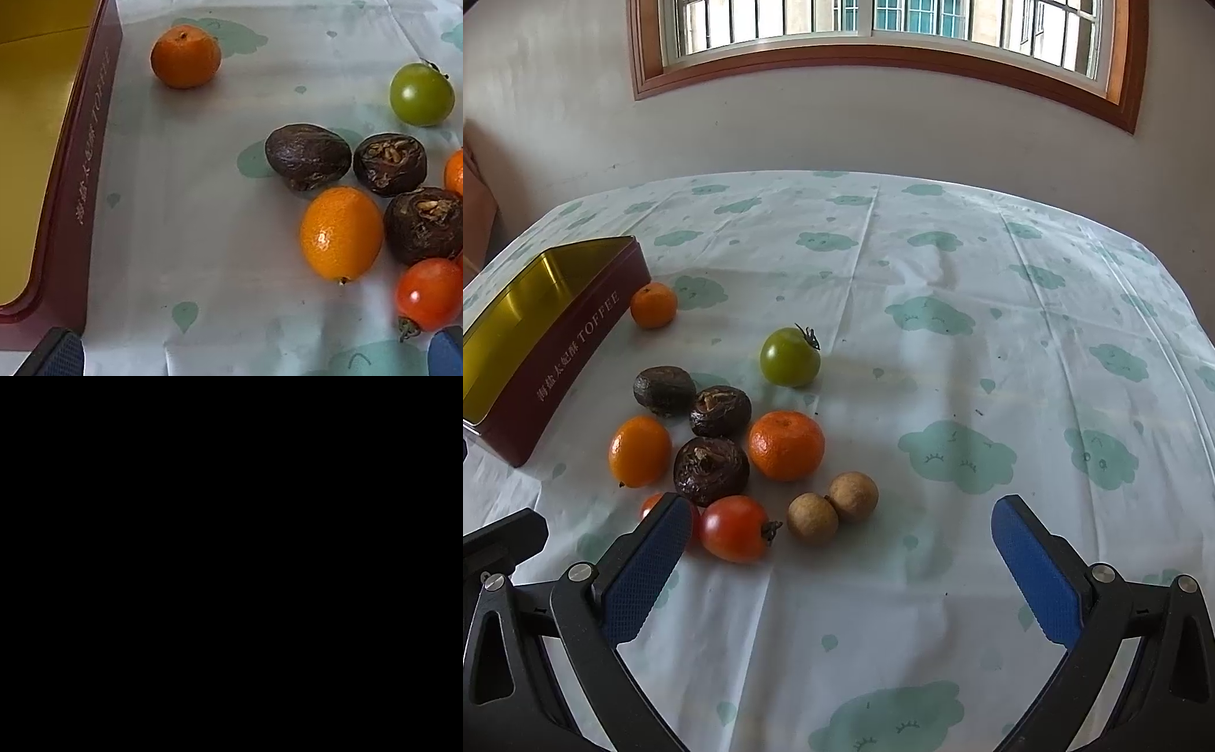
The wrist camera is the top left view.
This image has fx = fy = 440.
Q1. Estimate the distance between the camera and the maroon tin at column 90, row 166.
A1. Roughly 21.0 centimetres from the viewpoint.

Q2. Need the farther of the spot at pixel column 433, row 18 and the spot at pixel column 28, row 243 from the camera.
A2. The spot at pixel column 433, row 18 is the farther one.

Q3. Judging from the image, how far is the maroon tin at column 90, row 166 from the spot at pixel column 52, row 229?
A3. I'd say 5.9 centimetres.

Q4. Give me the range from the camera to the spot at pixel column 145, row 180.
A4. Around 22.4 centimetres.

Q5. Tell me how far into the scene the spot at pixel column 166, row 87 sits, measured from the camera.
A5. Looks like 26.3 centimetres.

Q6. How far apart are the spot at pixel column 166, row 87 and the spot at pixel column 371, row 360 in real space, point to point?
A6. It's about 19.1 centimetres.

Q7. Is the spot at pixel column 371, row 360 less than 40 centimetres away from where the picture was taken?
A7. Yes

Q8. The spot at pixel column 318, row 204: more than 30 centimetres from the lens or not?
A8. No

